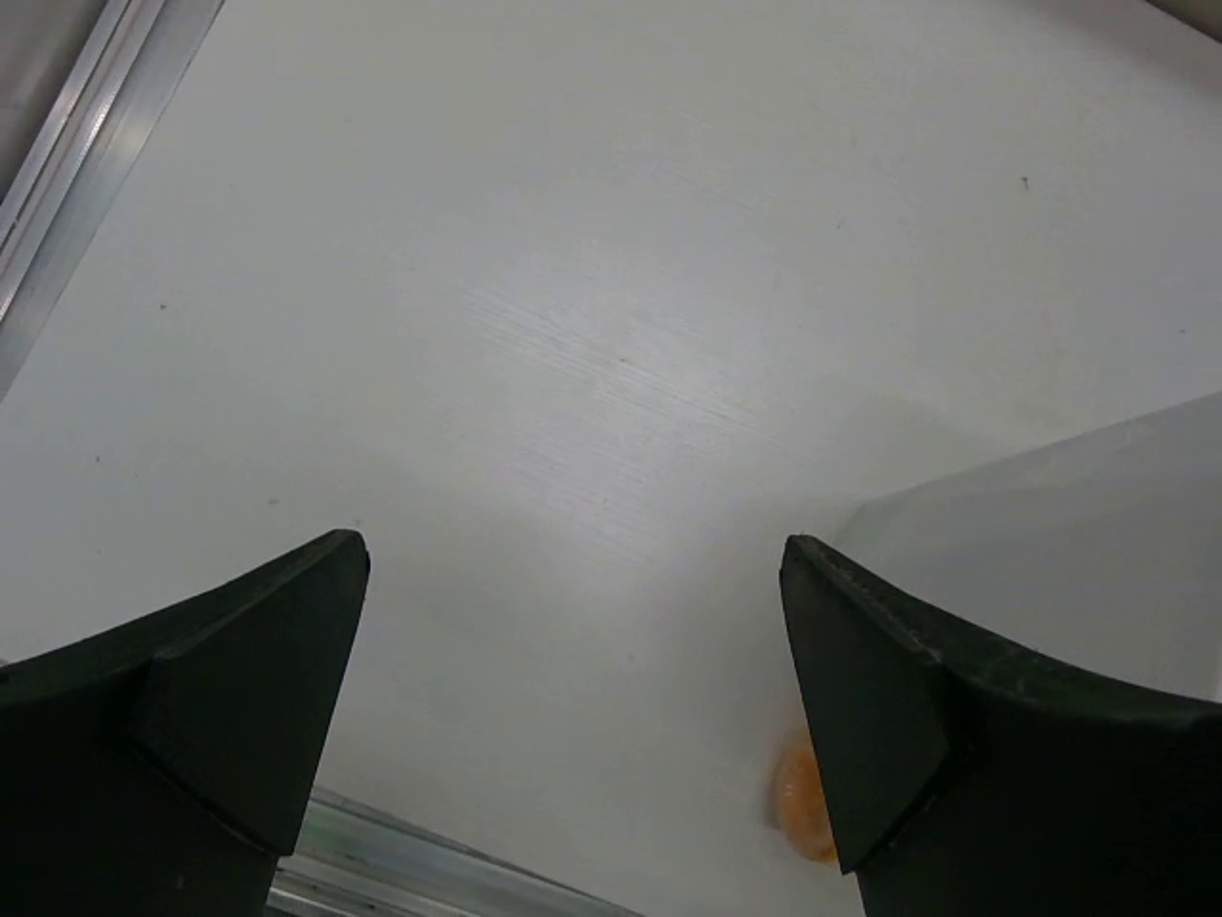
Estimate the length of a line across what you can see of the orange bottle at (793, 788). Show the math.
True span ≈ 6.3 cm
Endpoints: (784, 745), (810, 860)
Apparent span = √((810 - 784)² + (860 - 745)²) = 118 px
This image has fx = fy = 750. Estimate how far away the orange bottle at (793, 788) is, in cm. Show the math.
Depth = focal length × true span / apparent span = 750 × 6.3 / 118 = 40.0 cm
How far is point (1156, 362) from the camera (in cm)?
49.9
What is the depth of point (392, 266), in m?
0.44
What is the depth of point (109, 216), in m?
0.42
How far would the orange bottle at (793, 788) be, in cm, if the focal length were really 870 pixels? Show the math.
Depth = focal length × true span / apparent span = 870 × 6.3 / 118 = 46.4 cm
